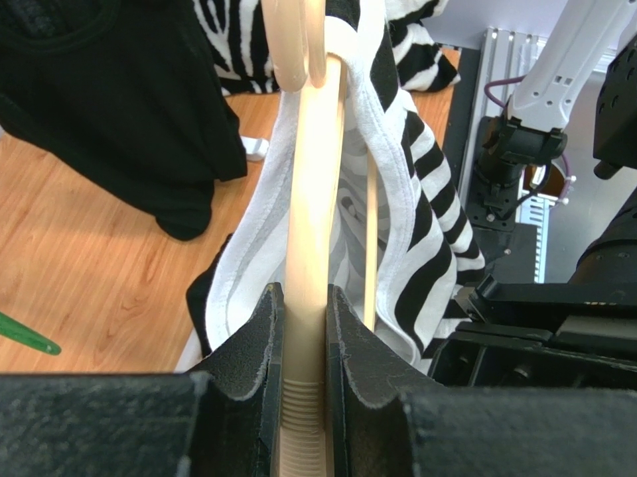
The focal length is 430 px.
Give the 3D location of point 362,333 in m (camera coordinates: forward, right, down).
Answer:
(0.099, 0.010, 0.022)

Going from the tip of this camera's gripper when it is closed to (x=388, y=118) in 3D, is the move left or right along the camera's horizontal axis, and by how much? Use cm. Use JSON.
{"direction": "right", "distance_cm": 3.1}

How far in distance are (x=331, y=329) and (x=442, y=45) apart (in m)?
0.829

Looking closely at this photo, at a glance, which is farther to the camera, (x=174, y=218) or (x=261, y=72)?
(x=261, y=72)

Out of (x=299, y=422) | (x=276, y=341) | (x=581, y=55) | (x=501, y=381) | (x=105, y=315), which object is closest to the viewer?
(x=276, y=341)

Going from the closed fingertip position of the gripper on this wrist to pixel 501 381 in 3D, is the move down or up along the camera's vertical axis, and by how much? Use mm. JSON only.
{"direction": "down", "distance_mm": 36}

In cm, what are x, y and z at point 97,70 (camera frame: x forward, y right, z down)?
(43.0, -22.4, -17.0)

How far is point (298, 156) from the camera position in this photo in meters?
0.130

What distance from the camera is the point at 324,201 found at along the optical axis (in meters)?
0.127

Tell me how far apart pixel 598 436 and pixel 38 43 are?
0.508 m

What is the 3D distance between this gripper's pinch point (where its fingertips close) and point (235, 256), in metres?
0.036

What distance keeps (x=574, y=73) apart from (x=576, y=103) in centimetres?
31.9

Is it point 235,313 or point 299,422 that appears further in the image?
point 235,313

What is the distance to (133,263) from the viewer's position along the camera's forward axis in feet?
1.986

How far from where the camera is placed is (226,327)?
6.72 inches

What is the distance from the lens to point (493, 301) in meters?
0.178

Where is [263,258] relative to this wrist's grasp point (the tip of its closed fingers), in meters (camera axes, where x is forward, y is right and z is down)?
(0.020, -0.018, -0.013)

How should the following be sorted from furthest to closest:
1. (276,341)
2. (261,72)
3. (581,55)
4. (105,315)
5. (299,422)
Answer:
(261,72), (105,315), (581,55), (299,422), (276,341)

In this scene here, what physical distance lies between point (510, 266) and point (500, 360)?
472mm

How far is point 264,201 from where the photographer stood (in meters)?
0.158

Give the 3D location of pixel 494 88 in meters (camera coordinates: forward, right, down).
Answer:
(0.733, 0.297, -0.254)

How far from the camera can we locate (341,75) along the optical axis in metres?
0.142

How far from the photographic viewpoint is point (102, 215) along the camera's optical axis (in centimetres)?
63.7

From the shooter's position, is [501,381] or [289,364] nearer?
[289,364]

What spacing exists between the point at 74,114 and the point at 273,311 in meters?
0.461

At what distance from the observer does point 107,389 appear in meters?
0.033

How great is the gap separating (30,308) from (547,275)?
71.1cm
